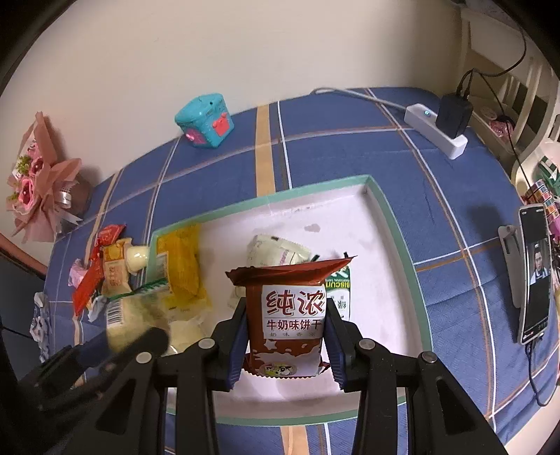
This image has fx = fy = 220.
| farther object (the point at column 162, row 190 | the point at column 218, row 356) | The point at column 162, row 190 |
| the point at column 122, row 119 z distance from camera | 33.3 cm |
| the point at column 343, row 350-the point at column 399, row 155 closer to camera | The point at column 343, row 350 |
